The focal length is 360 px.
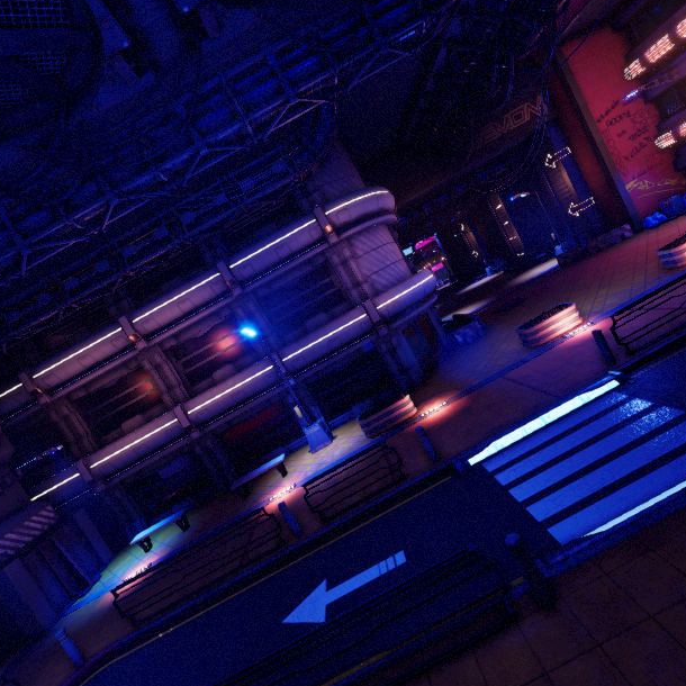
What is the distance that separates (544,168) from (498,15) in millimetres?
17708

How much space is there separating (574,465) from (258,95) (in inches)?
435

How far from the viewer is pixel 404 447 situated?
11843 millimetres

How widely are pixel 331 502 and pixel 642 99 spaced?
98.6ft

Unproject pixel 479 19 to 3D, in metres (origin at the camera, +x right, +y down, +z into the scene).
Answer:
(4.98, -11.76, 13.09)

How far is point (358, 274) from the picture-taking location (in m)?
16.8

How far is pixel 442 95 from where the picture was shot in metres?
18.3

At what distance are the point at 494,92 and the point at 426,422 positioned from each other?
1631 cm

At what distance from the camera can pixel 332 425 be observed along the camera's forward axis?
17547 mm

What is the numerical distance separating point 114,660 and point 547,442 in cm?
1241

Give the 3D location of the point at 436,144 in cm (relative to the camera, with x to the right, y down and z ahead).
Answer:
(600, -1267, 2297)

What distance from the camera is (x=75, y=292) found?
1358 centimetres

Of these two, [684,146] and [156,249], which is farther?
[684,146]

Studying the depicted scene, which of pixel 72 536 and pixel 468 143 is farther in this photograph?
pixel 468 143

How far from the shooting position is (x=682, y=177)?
2296cm

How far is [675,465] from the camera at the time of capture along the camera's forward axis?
620cm

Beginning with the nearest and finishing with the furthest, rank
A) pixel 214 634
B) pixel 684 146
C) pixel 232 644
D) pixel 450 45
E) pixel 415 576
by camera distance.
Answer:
pixel 415 576 < pixel 232 644 < pixel 214 634 < pixel 450 45 < pixel 684 146

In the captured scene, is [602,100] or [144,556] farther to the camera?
[602,100]

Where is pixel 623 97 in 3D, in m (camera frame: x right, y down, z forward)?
(17.54, -15.35, 22.48)

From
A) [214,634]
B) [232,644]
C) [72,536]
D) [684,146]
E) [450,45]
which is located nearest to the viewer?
[232,644]

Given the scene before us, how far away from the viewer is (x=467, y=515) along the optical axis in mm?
7674

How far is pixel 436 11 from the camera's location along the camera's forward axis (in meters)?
8.65

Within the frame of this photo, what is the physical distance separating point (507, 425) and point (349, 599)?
230 inches
